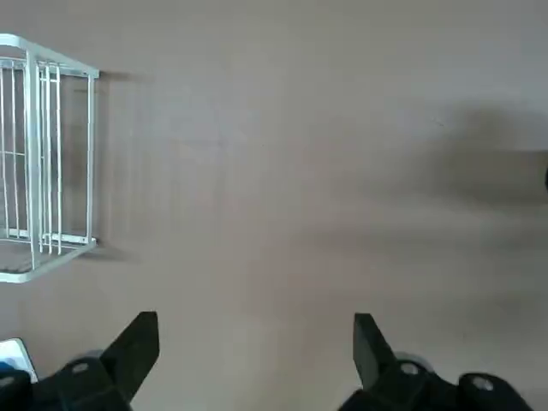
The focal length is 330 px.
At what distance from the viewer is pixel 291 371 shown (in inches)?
25.61

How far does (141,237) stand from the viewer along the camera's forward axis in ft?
2.019

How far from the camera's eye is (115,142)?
0.587m

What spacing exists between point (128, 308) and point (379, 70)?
24.80 inches

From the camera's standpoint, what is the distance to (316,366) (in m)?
0.646

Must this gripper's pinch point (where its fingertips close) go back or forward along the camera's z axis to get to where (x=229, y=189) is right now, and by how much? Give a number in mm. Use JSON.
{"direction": "forward", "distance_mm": 438}

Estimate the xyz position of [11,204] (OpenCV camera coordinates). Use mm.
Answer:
(-488, -11, 609)

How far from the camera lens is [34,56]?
42.1cm

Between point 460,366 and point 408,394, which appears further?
point 460,366

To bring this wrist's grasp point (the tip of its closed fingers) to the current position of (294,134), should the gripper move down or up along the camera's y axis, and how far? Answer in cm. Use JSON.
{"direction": "up", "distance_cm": 18.1}

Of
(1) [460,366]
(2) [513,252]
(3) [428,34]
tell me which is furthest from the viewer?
(1) [460,366]

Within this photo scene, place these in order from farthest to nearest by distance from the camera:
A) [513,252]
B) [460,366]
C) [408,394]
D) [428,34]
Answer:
[460,366] > [513,252] > [428,34] > [408,394]

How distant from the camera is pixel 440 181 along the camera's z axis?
57.8 cm

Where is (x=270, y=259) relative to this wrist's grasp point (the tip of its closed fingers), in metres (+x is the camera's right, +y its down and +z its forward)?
(-0.002, 0.041, 0.457)

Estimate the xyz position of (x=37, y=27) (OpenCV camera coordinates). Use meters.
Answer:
(-0.402, -0.308, 0.557)

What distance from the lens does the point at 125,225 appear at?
2.010ft

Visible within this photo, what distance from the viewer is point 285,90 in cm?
56.2

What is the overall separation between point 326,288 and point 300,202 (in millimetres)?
170

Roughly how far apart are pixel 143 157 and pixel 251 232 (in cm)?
23.5

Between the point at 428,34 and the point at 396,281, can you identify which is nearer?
the point at 428,34

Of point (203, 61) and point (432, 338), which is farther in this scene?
point (432, 338)

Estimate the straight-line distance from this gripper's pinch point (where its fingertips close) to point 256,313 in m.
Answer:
0.499

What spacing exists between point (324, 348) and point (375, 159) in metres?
0.368

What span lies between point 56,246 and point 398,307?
0.647 meters

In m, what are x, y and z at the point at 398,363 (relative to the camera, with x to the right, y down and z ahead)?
(0.037, 0.046, 0.100)

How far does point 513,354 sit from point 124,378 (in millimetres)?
753

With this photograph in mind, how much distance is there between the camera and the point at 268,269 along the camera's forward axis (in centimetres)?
61.7
